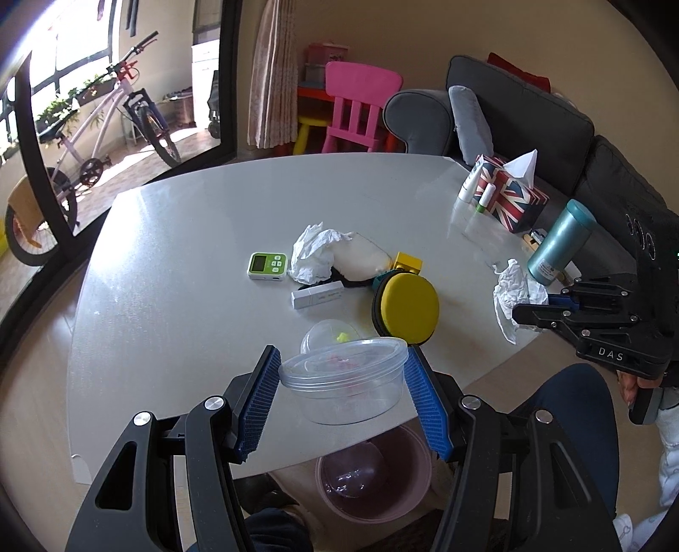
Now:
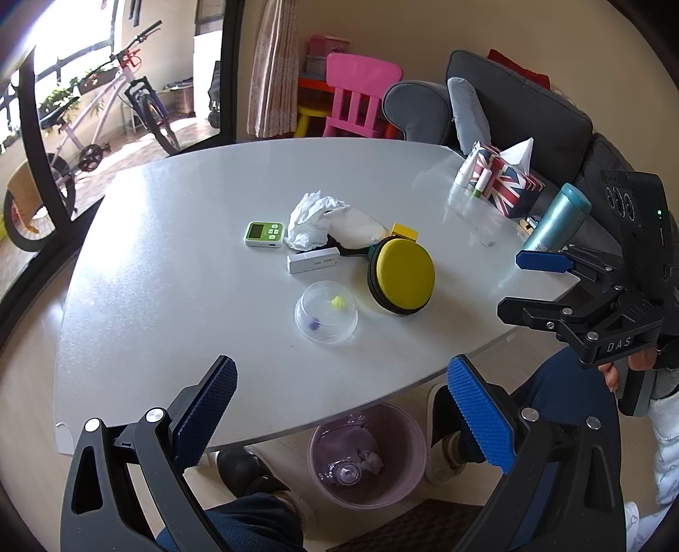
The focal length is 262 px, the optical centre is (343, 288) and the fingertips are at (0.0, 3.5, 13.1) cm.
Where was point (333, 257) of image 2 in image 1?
[337, 291]
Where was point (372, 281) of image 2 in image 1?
[376, 317]
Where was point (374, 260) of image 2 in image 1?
[379, 297]
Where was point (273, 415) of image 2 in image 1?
[285, 449]
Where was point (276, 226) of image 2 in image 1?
[279, 258]
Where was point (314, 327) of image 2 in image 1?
[319, 364]
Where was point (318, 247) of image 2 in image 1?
[322, 281]
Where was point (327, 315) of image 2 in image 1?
[332, 352]
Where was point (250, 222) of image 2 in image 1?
[252, 253]
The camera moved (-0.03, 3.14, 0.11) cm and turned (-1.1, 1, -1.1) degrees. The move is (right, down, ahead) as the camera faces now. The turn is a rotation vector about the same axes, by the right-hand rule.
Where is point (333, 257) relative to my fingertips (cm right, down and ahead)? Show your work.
Match in image 1: (337, 291)
Lens distortion: small
Without the rotation = (337, 291) rotated by (1.1, -1, 1.1) degrees = (332, 286)
Disparity in y = 286 - 257 = 29 px
Pixels from centre = 286 - 288 = -2 px
Depth = (focal length · move down - pixels from centre · move ahead) / disparity = (262 · 3.14 - (-2) · 0.11) / 29 = (822.68 - (-0.22)) / 29 = 822.9 / 29 = 28.4 cm
Right of the camera = (x - centre x) · depth / focal length = (333 - 343) · 28.4 / 262 = -1.1 cm
Down from the camera = (y - centre y) · depth / focal length = (257 - 288) · 28.4 / 262 = -3.4 cm
From the fingertips = (right, down, depth) - fingertips = (-1.1, -3.4, 28.4) - (0.0, 3.5, 13.1) = (-1.1, -6.9, 15.3) cm
Between the fingers? no
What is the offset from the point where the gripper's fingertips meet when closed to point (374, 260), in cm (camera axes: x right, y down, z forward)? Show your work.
Match in image 1: (379, 297)
Lens distortion: small
Without the rotation = (379, 297) rotated by (1.1, -1, 1.1) degrees = (374, 293)
Disparity in y = 293 - 260 = 33 px
Pixels from centre = 293 - 288 = 5 px
Depth = (focal length · move down - pixels from centre · move ahead) / disparity = (262 · 3.14 - 5 · 0.11) / 33 = (822.68 - 0.55) / 33 = 822.13 / 33 = 24.9 cm
Right of the camera = (x - centre x) · depth / focal length = (374 - 343) · 24.9 / 262 = 2.9 cm
Down from the camera = (y - centre y) · depth / focal length = (260 - 288) · 24.9 / 262 = -2.7 cm
From the fingertips = (right, down, depth) - fingertips = (2.9, -2.7, 24.9) - (0.0, 3.5, 13.1) = (2.9, -6.2, 11.8) cm
Between the fingers? no
